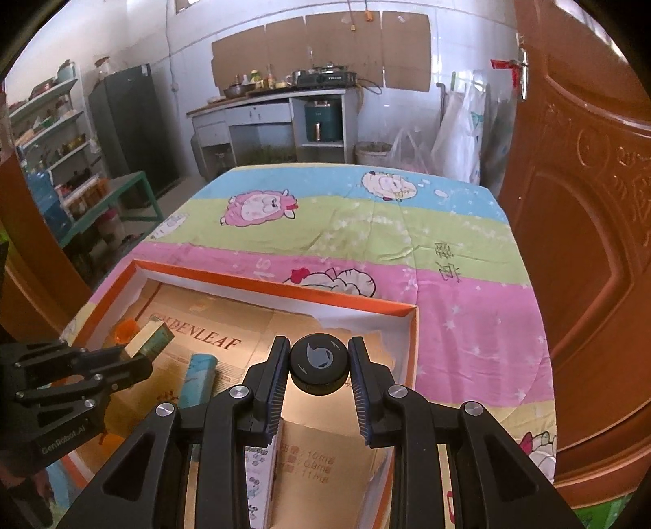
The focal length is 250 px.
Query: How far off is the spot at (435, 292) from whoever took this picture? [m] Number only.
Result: 0.211
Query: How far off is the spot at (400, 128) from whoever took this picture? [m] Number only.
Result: 1.532
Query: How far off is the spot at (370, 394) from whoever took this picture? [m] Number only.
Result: 0.074
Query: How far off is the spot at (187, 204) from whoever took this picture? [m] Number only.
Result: 0.395
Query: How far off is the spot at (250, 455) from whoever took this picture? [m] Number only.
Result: 0.116
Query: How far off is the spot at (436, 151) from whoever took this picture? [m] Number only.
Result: 1.125
